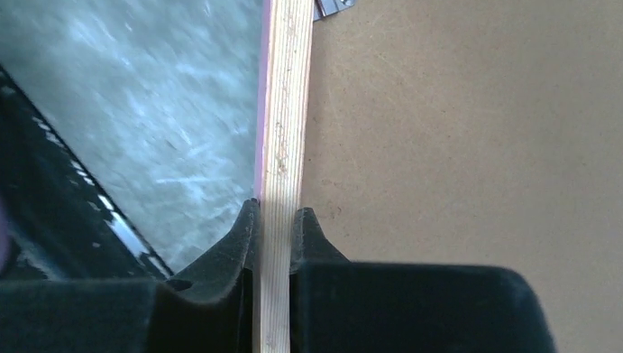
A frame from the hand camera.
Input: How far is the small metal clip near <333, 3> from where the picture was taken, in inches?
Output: 7.4 in
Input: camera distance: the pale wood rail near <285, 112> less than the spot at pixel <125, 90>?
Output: yes
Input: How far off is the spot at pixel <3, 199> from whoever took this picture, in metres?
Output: 0.252 m
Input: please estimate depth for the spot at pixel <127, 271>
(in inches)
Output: 10.5 in
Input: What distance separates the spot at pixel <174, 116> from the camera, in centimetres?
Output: 24.5 cm
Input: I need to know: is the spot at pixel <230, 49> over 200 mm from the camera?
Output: yes
